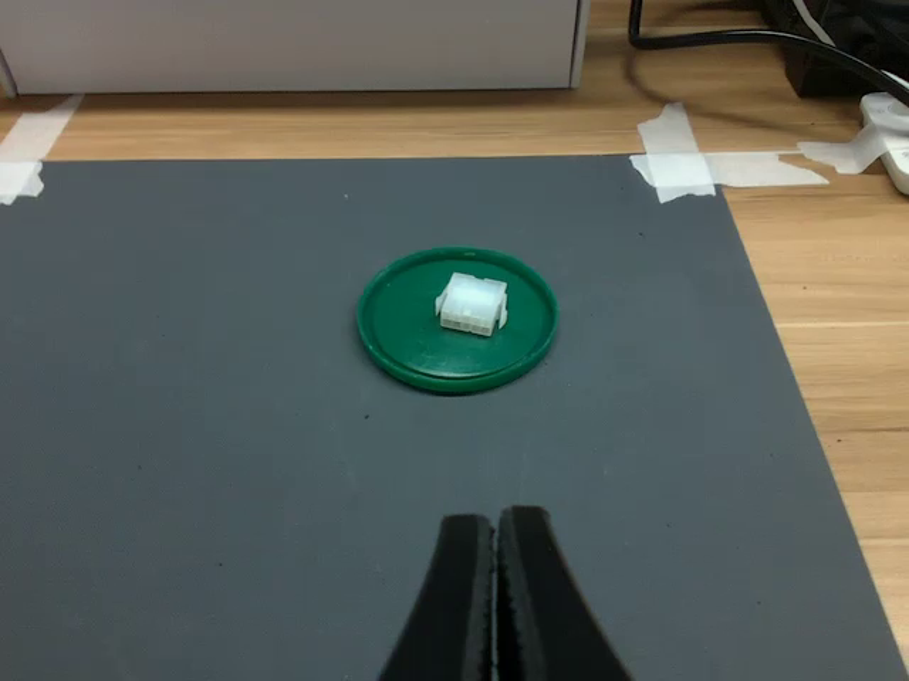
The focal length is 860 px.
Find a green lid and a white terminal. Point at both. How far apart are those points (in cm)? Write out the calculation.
Green lid: pixel (433, 358), depth ~ 36.4 cm
White terminal: pixel (472, 304), depth ~ 37.4 cm
Difference in the image plane ~ 2.8 cm
Depth difference = 37.4 - 36.4 = 1.0 cm
Total distance = sqrt(difference in the image plane**2 + depth difference**2) = sqrt(2.8**2 + 1.0**2) = 3.0 cm
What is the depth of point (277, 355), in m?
0.370
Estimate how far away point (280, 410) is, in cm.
34.8
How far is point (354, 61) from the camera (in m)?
0.517
